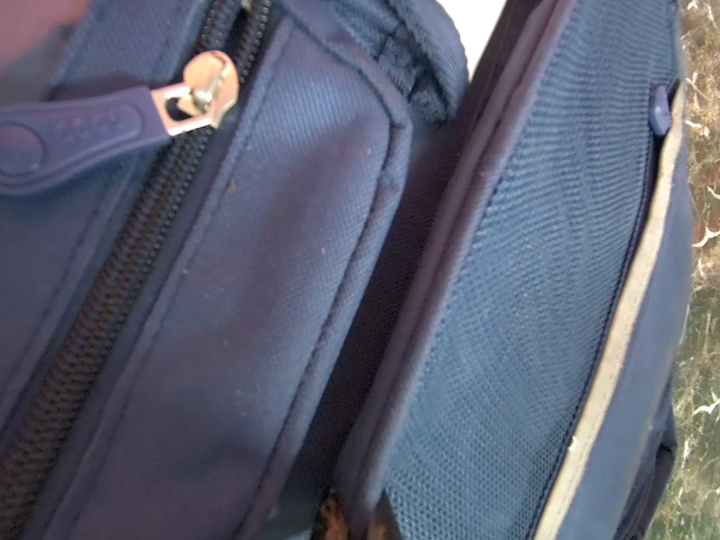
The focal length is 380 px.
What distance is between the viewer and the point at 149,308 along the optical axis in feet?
0.251

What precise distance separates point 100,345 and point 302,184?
0.168 feet

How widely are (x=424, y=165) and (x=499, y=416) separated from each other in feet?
0.232

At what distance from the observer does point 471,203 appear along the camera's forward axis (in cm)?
8.9

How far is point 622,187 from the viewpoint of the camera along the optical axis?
0.449 ft

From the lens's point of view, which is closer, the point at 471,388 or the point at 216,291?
the point at 216,291

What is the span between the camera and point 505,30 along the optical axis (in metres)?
0.109

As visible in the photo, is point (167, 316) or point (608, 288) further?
point (608, 288)

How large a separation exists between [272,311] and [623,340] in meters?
0.129

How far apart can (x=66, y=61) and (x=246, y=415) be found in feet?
0.249

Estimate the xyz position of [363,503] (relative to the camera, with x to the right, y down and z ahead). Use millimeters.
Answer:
(1, 47, 81)

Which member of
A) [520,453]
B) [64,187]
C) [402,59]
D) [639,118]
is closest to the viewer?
[64,187]

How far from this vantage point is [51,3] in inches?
2.92

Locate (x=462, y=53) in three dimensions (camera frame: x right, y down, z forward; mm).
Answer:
(25, -50, 98)

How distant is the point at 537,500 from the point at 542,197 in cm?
9.6

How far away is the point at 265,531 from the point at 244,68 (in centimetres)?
9.9

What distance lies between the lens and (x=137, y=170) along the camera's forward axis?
0.250ft

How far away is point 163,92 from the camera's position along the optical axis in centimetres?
7.5

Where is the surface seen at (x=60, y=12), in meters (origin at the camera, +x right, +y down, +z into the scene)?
(-0.057, -0.046, 0.074)

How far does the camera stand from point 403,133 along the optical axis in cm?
9.2

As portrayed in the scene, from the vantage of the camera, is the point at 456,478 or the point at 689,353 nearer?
the point at 456,478

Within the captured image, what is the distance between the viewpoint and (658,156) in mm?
151

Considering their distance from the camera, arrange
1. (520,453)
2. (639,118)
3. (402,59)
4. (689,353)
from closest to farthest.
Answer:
(402,59) → (520,453) → (639,118) → (689,353)
